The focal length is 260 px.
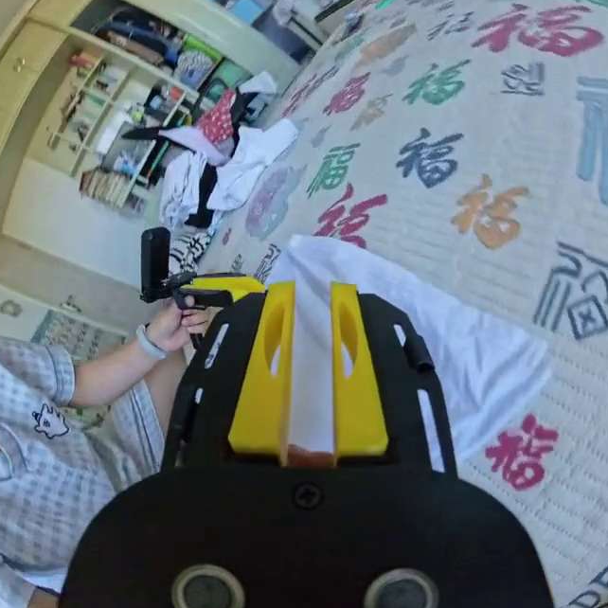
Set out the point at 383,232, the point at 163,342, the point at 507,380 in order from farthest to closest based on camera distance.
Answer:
the point at 163,342, the point at 383,232, the point at 507,380

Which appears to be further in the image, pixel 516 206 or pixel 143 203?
pixel 143 203

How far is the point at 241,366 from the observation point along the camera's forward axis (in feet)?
0.26

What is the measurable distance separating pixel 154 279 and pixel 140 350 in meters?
0.14

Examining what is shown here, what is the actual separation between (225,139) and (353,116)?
81.2cm

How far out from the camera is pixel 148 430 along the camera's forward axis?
0.44 metres

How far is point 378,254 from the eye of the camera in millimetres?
223

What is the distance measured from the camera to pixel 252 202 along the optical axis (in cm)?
49.8

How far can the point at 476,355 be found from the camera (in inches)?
5.60

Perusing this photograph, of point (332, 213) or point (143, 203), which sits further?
point (143, 203)

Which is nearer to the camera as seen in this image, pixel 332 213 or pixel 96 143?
pixel 332 213

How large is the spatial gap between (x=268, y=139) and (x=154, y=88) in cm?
194.0

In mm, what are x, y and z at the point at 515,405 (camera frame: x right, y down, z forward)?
(119, 59, 116)

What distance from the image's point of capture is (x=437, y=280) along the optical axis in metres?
0.18

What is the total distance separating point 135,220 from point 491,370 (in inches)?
100.32

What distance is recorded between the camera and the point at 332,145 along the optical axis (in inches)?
13.48

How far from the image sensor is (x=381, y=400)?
70 mm

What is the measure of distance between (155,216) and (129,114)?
910 mm

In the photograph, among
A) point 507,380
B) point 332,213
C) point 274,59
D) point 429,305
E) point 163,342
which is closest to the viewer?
point 507,380

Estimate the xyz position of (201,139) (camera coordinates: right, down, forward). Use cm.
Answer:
(-42.3, -66.3, 91.1)

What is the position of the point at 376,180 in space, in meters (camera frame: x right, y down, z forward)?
(0.075, -0.127, 0.251)

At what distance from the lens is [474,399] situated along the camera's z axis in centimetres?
13.5
